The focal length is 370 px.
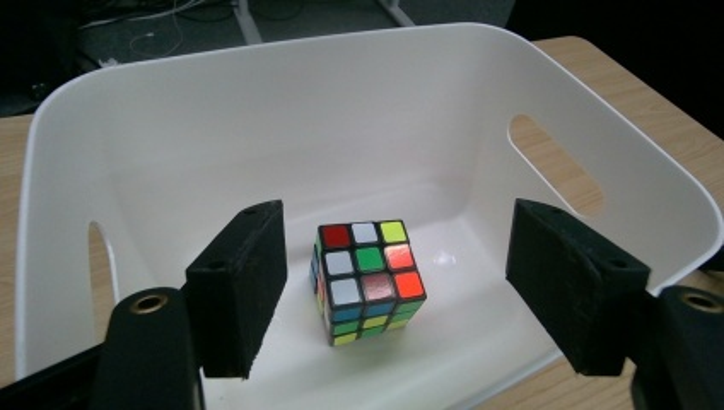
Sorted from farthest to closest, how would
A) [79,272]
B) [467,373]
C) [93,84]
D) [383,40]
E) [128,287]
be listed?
1. [467,373]
2. [383,40]
3. [128,287]
4. [93,84]
5. [79,272]

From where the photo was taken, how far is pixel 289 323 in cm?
25.0

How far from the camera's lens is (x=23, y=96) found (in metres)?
1.203

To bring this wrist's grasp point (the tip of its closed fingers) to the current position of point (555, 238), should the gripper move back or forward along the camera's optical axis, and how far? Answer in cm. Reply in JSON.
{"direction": "back", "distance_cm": 3.3}

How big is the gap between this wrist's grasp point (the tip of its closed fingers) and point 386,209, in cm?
20.2

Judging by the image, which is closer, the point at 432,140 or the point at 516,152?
the point at 516,152

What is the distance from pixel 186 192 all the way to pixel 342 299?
4.59 inches

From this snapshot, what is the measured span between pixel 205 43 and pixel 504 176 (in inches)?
63.03

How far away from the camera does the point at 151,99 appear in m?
0.180

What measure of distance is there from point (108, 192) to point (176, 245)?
0.214ft

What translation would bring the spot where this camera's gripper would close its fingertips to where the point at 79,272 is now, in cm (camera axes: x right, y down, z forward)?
(-11.5, 1.7, 2.3)

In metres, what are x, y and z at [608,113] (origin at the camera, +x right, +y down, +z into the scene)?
(0.132, -0.049, 0.196)

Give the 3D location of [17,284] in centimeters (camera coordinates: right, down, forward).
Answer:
(-9.7, 2.2, 10.3)

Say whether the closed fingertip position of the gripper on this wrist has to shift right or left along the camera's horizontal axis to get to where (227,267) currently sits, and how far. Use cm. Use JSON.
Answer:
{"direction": "left", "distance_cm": 3.4}

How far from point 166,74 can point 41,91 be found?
1421mm

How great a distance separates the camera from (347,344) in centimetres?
24.7

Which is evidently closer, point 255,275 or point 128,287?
point 255,275

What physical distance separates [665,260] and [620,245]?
0.109 ft

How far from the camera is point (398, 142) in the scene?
0.284 meters

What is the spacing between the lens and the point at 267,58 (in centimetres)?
19.4

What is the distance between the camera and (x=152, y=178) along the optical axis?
0.206 meters

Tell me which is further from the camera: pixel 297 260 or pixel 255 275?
pixel 297 260

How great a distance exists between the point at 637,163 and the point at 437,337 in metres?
0.160

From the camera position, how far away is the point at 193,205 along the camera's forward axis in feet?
0.778

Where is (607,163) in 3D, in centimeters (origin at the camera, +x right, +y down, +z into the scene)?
(13.6, -2.4, 20.5)

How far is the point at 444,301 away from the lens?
0.903 ft

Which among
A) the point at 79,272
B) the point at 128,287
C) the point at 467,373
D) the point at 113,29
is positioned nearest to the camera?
the point at 79,272
